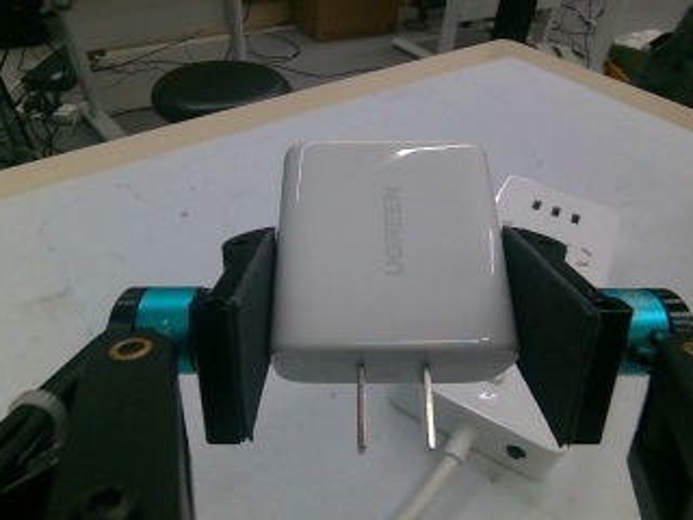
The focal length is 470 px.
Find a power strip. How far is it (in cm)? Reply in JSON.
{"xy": [494, 406], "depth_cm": 22.3}
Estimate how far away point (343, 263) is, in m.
0.096
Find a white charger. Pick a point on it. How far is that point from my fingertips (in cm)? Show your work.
Where the fingertips would meet: pixel (387, 291), depth ~ 11.4 cm
White charger: pixel (393, 308), depth ~ 9.1 cm
Forward = object depth - fingertip depth = 9.1 - 11.4 = -2.3 cm
Right of the fingertips ~ -0.1 cm
Down from the fingertips ~ 0.2 cm
Total distance = sqrt(forward**2 + right**2 + down**2) = sqrt((-2.3)**2 + (-0.1)**2 + 0.2**2) = 2.3 cm
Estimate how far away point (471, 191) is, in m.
0.107
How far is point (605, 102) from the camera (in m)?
0.562
